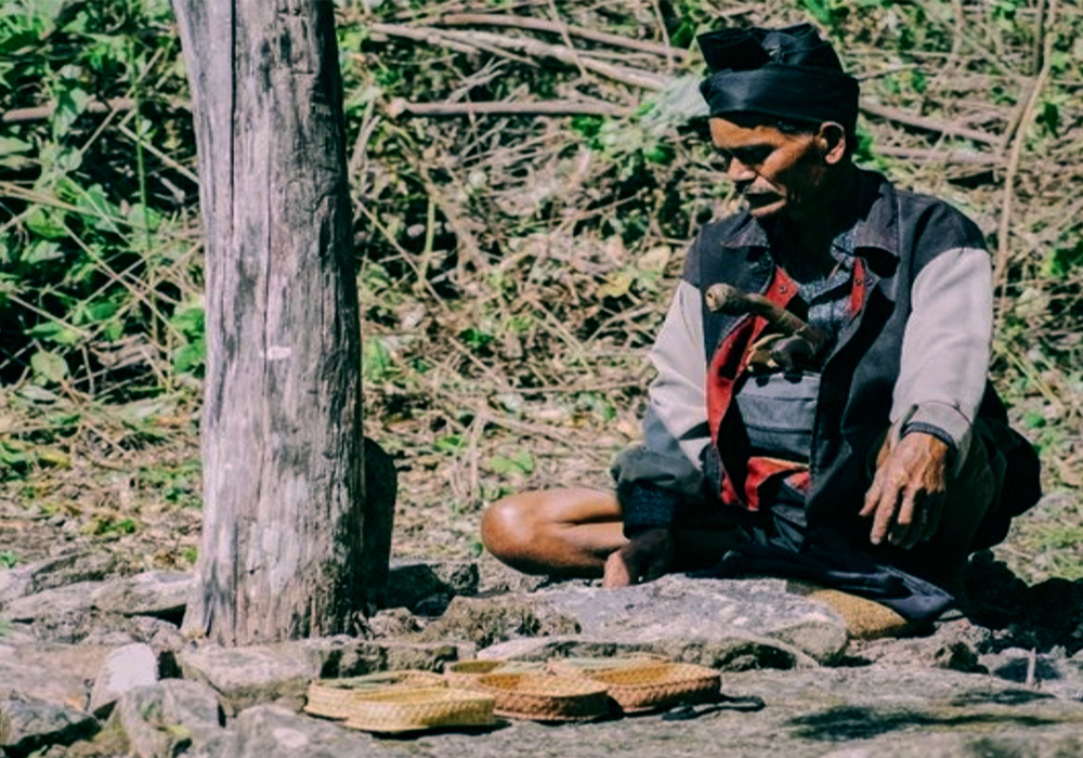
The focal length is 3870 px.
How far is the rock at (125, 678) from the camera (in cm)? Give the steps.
Edge pixels: (87, 705), (158, 662)
Real span ≈ 15.6 cm
Span in pixels = sqrt((158 - 87)^2 + (705 - 662)^2) = 83 px
Depth = focal length * real span / span in pixels = 3870 * 15.6 / 83 = 727.4 cm
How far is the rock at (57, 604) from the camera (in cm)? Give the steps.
Edge pixels: (0, 615), (94, 594)
Real span ≈ 21.2 cm
Span in pixels = sqrt((94 - 0)^2 + (615 - 594)^2) = 96 px
Depth = focal length * real span / span in pixels = 3870 * 21.2 / 96 = 854.6 cm
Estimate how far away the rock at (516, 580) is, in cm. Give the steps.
Edge pixels: (478, 582), (549, 578)
Real span ≈ 18.0 cm
Span in pixels = sqrt((549 - 478)^2 + (582 - 578)^2) = 71 px
Depth = focal length * real span / span in pixels = 3870 * 18.0 / 71 = 981.1 cm
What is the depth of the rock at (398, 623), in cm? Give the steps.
Edge pixels: (368, 627), (418, 620)
Real span ≈ 10.6 cm
Span in pixels = sqrt((418 - 368)^2 + (627 - 620)^2) = 50 px
Depth = focal length * real span / span in pixels = 3870 * 10.6 / 50 = 820.4 cm
